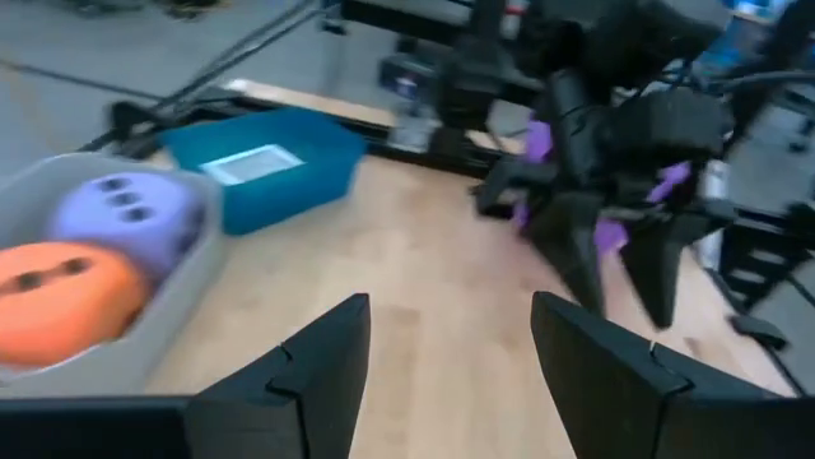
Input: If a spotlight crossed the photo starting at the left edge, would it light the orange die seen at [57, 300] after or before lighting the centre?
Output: Before.
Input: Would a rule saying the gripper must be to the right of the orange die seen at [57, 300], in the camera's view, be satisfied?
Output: Yes.
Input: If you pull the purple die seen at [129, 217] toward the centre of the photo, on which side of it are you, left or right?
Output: Right.
